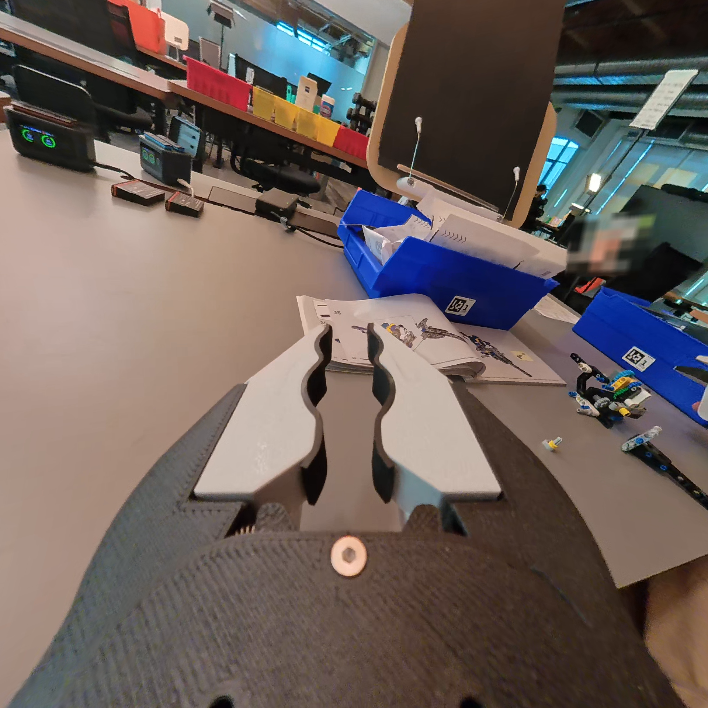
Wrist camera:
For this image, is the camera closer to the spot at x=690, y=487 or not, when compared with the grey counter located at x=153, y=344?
no
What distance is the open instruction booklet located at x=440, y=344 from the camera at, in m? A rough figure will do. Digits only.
0.33
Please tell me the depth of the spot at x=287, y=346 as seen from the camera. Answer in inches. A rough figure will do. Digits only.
11
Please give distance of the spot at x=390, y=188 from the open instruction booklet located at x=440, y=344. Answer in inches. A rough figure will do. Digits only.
13
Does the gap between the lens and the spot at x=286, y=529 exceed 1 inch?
yes
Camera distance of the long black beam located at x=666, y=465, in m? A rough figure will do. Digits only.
0.32
